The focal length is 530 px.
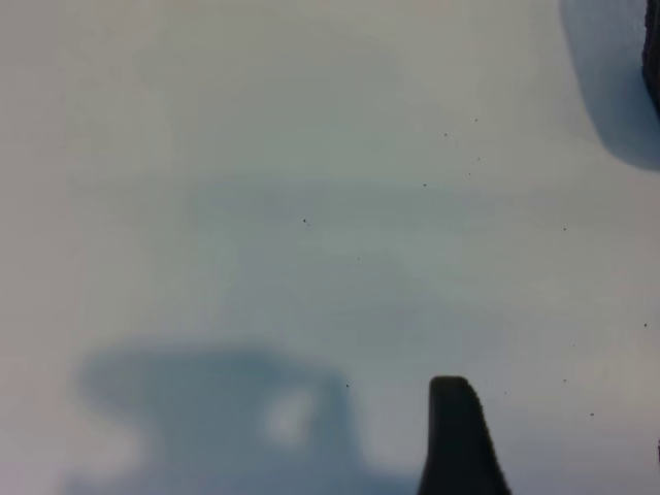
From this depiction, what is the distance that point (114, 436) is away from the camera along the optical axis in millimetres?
295

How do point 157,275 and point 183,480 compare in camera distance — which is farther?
point 157,275

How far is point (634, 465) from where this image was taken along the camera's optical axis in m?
0.293

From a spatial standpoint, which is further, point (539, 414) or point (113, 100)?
point (113, 100)

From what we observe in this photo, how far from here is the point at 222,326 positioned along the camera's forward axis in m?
0.327

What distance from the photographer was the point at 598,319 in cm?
33.4

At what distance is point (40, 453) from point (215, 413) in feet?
0.307

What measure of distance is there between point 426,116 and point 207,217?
18.2 centimetres

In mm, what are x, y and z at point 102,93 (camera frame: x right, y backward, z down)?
(-182, -417, -109)

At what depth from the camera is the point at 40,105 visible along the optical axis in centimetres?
41.0

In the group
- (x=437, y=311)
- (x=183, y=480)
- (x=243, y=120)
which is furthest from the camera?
(x=243, y=120)

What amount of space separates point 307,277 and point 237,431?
10.1cm

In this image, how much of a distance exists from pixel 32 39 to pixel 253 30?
0.181m

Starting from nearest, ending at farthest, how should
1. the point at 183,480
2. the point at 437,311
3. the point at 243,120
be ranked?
the point at 183,480 < the point at 437,311 < the point at 243,120

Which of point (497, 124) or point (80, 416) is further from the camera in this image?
point (497, 124)

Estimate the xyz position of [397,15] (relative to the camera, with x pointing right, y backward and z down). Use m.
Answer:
(0.053, -0.467, -0.190)

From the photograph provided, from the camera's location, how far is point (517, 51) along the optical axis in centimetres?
44.8

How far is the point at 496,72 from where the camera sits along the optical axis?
1.427ft

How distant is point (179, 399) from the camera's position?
306 mm

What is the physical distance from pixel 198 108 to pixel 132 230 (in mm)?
112

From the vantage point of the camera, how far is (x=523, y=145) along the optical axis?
39.9 centimetres

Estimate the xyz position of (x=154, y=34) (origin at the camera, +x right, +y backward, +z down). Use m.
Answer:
(-0.153, -0.449, -0.167)

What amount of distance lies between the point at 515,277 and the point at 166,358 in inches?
8.79
